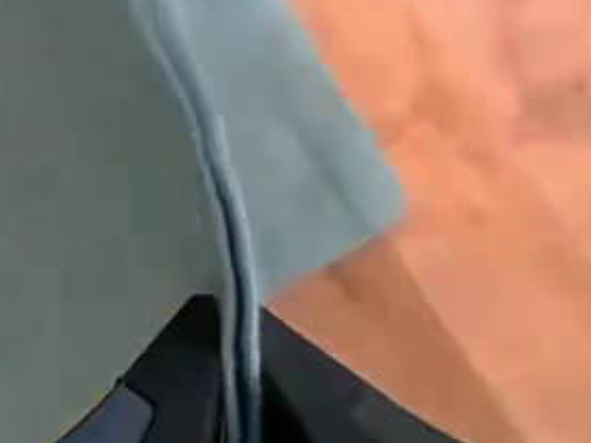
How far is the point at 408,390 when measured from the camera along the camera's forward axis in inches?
8.02

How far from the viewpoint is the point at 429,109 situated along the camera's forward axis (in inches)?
7.96

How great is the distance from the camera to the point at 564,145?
0.692 feet

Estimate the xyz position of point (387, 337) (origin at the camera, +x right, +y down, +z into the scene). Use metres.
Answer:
(0.024, 0.032, 0.202)

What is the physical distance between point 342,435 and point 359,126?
0.137 metres

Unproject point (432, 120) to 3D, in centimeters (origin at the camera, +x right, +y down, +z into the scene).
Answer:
(3.7, -2.8, 20.2)

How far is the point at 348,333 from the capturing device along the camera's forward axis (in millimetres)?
199

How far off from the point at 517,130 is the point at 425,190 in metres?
0.031

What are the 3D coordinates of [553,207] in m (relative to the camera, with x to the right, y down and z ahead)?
(0.071, -0.004, 0.211)

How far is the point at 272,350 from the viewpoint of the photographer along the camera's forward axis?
86 millimetres

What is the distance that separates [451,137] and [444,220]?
0.023 m

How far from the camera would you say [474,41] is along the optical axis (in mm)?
204

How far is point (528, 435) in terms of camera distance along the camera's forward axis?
0.212 metres

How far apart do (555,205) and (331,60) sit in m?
0.075

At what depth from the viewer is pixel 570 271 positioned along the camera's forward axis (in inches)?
8.37

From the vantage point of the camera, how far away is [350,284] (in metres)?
0.199
